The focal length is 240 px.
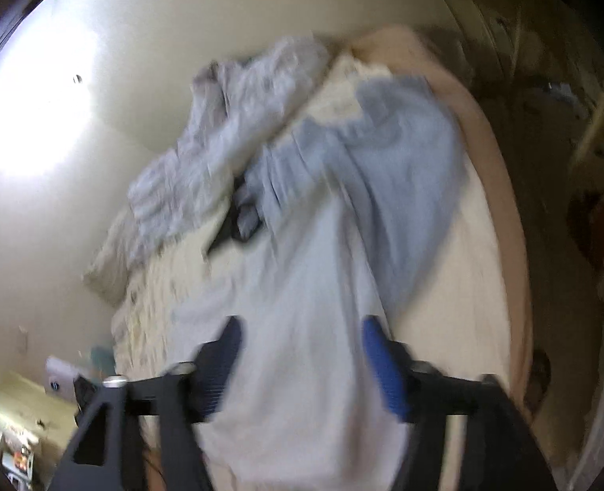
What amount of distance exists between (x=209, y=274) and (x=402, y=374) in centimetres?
54.0

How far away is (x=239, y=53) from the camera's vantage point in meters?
0.79

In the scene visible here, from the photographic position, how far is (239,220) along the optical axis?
47.0cm

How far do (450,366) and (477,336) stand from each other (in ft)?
0.11

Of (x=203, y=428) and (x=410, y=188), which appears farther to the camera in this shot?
(x=203, y=428)

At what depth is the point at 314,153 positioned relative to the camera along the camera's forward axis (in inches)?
13.51

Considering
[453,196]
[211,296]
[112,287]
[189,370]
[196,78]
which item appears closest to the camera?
[189,370]

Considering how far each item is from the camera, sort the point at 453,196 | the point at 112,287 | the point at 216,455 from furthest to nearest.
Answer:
the point at 112,287, the point at 216,455, the point at 453,196

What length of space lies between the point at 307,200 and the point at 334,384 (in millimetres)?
228

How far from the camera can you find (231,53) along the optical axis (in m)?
0.79

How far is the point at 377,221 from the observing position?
0.26m

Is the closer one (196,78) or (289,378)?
(289,378)

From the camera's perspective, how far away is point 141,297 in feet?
3.49

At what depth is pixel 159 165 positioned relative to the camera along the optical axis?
1.05 metres

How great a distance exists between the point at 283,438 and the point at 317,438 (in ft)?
0.19

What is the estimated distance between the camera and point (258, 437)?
245 mm

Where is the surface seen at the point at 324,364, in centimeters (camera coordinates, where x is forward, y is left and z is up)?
(23.2, -2.4, -12.3)

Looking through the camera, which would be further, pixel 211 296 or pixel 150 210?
pixel 150 210

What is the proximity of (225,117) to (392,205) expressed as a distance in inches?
36.11

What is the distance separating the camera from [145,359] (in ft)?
2.22

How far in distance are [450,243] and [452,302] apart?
0.06m

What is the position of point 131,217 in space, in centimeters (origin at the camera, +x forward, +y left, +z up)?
(135.8, 115.8, 20.7)

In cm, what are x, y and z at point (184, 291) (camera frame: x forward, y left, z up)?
(63.5, 33.7, -12.9)
